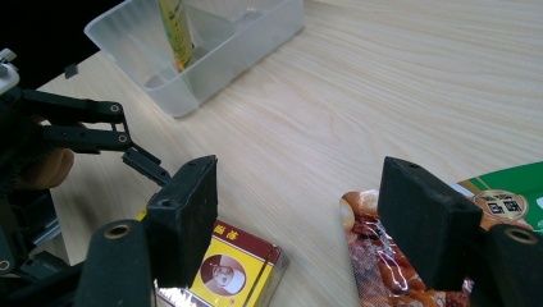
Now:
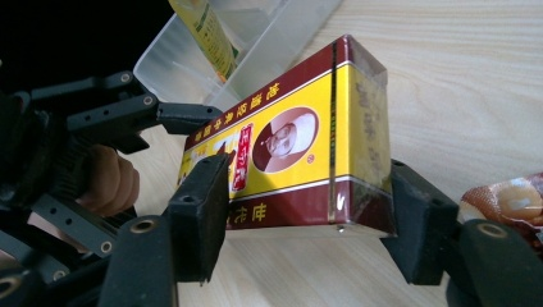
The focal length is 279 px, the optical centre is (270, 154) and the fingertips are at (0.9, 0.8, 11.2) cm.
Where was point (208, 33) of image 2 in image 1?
[178, 24]
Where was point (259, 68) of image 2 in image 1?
[214, 68]
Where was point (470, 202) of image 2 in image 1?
[347, 200]
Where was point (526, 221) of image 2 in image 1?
[373, 215]
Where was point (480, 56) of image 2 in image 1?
[374, 109]
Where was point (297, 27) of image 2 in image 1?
[254, 45]
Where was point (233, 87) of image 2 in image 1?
[188, 77]
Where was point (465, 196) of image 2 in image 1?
[344, 196]
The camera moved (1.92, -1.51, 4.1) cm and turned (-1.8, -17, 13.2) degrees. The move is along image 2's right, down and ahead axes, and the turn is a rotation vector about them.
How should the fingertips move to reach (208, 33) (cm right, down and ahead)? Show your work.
Match in image 1: (178, 24)
Lens distortion: small
With the camera's turn undone = (178, 24) rotated by (1.8, 17, -13.2) degrees = (236, 36)
Disparity in x = 236 - 208 = 28 px
Pixels from centre = 236 - 270 = -34 px
Depth = (focal length * move right - pixels from centre * move ahead) / disparity = (279 * 1.92 - (-34) * 4.1) / 28 = (535.68 - (-139.4)) / 28 = 675.08 / 28 = 24.1 cm
Right of the camera = (x - centre x) * depth / focal length = (208 - 270) * 24.1 / 279 = -5.4 cm
Down from the camera = (y - centre y) * depth / focal length = (33 - 154) * 24.1 / 279 = -10.5 cm
From the fingertips = (right, down, depth) - fingertips = (-5.4, -10.5, 24.1) - (0.9, 0.8, 11.2) = (-6.3, -11.3, 12.9) cm
Is that point where the fingertips would close? no
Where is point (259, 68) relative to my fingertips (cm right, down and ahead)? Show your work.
Match in image 1: (214, 68)
Lens distortion: small
With the camera's turn undone = (214, 68) rotated by (1.8, 17, -13.2) degrees = (278, 66)
Disparity in x = 278 - 259 = 19 px
Pixels from centre = 278 - 270 = 8 px
Depth = (focal length * move right - pixels from centre * move ahead) / disparity = (279 * 1.92 - 8 * 4.1) / 19 = (535.68 - 32.8) / 19 = 502.88 / 19 = 26.5 cm
Right of the camera = (x - centre x) * depth / focal length = (259 - 270) * 26.5 / 279 = -1.0 cm
Down from the camera = (y - centre y) * depth / focal length = (68 - 154) * 26.5 / 279 = -8.2 cm
From the fingertips = (right, down, depth) - fingertips = (-1.0, -8.2, 26.5) - (0.9, 0.8, 11.2) = (-1.9, -9.0, 15.3) cm
Is that point where the fingertips would close? no
